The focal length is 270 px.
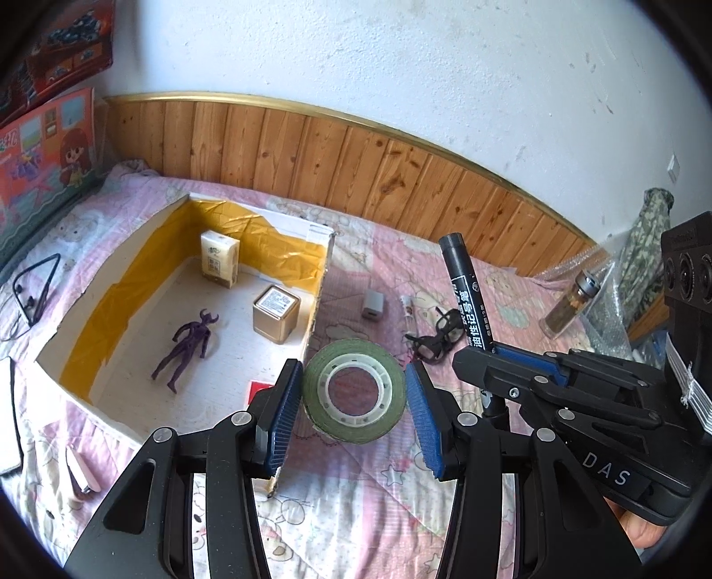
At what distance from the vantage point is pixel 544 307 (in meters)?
0.64

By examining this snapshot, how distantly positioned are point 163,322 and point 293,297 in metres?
0.18

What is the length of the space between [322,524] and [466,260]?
267 mm

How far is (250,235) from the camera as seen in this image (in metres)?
0.36

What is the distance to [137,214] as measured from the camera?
423mm

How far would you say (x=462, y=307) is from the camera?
0.14m

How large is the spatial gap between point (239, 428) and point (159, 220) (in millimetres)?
324

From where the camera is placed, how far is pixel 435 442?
7.1 centimetres

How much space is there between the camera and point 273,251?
1.234 feet

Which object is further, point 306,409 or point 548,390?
point 306,409

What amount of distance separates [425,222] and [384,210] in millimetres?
106

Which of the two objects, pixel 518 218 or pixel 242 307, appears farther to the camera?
pixel 518 218

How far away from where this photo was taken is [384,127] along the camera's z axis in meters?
0.49

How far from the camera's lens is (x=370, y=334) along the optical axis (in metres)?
0.40

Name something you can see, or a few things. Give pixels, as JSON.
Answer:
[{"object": "box", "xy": [318, 285]}]

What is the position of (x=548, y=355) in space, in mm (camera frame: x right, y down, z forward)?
(107, 33, 119)

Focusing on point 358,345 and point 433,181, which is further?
point 433,181

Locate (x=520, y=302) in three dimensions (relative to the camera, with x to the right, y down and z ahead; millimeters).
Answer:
(434, 20, 614)
